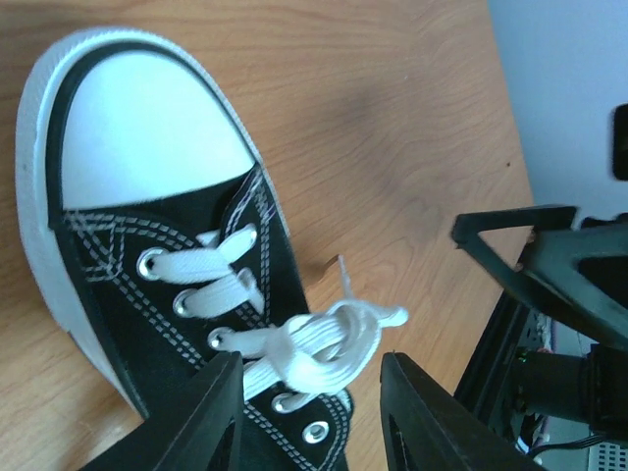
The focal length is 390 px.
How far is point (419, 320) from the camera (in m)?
0.29
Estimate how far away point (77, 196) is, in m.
0.10
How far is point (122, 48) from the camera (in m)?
0.11
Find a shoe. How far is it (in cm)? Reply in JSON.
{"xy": [155, 240], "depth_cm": 11.0}
